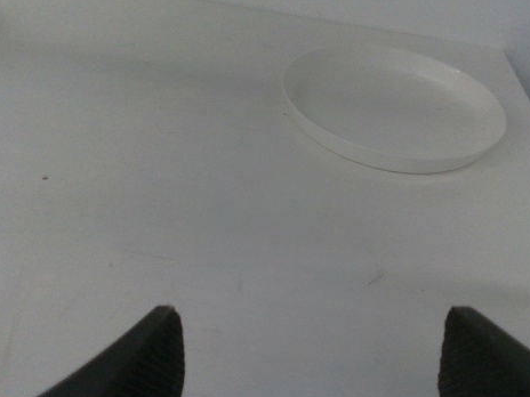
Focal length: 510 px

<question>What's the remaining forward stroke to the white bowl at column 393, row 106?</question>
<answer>The white bowl at column 393, row 106 is 34.9 centimetres ahead.</answer>
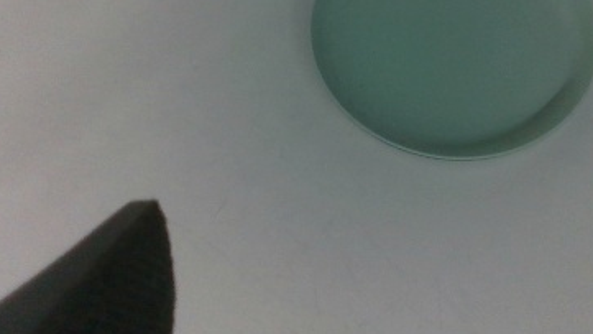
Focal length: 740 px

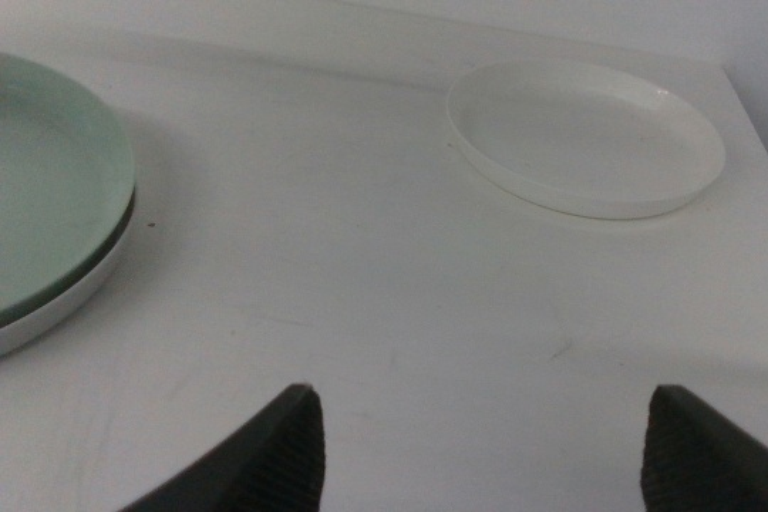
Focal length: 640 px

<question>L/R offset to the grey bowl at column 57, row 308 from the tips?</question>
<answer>Roughly 16.6 centimetres left.</answer>
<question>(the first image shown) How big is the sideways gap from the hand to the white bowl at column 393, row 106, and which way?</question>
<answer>Just about 8.3 centimetres right.</answer>
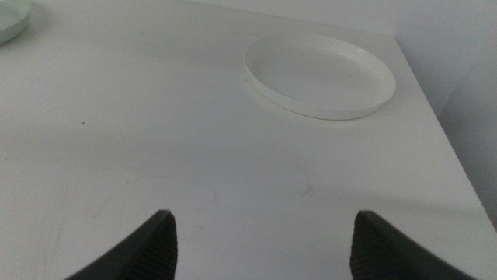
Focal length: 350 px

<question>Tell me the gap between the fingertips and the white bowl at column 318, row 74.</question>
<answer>35.8 centimetres.</answer>
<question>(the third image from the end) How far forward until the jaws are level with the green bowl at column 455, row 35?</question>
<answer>37.0 centimetres from the fingertips.</answer>
